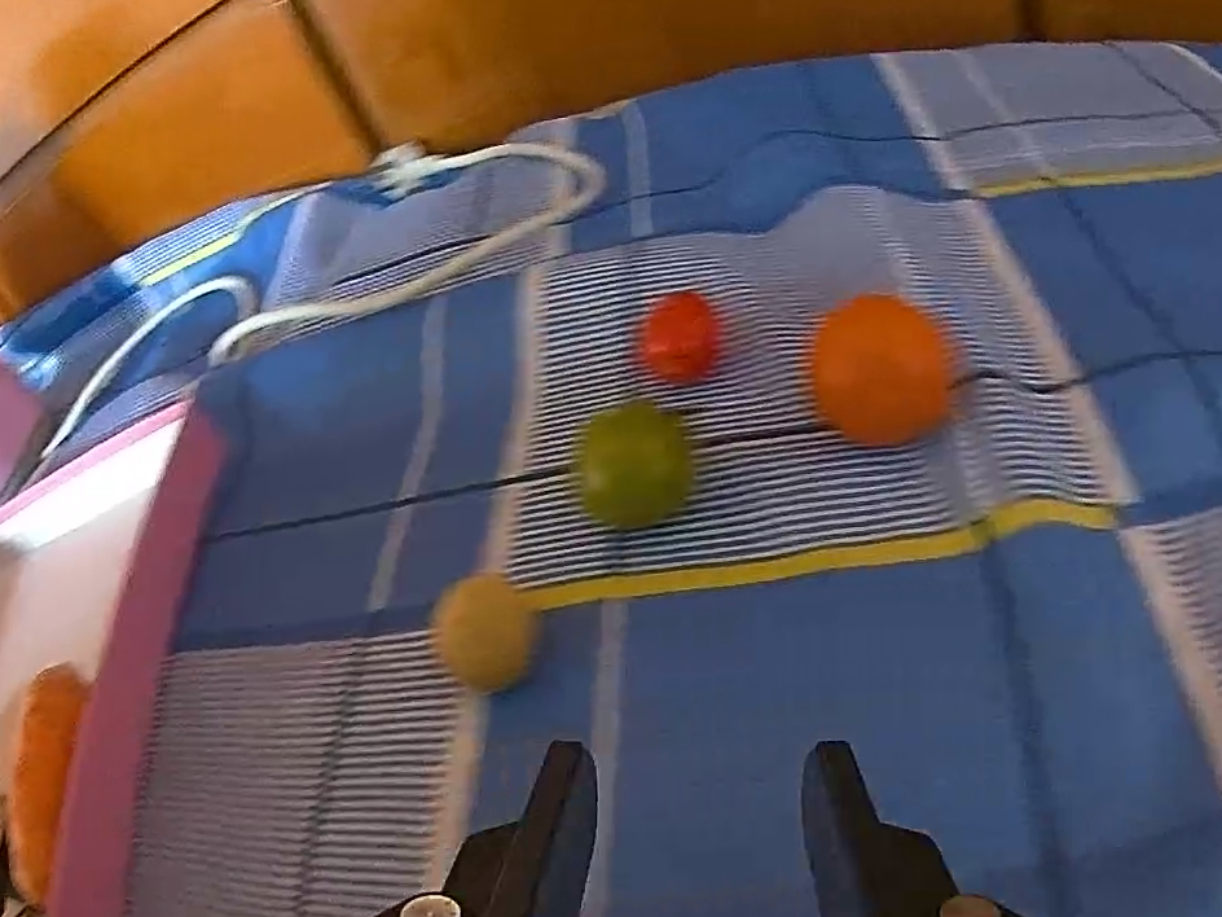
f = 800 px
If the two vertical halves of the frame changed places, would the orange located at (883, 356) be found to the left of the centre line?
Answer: Yes.
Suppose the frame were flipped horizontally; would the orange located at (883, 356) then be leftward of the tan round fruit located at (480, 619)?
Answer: Yes.
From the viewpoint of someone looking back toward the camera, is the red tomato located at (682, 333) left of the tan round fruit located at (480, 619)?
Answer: Yes.
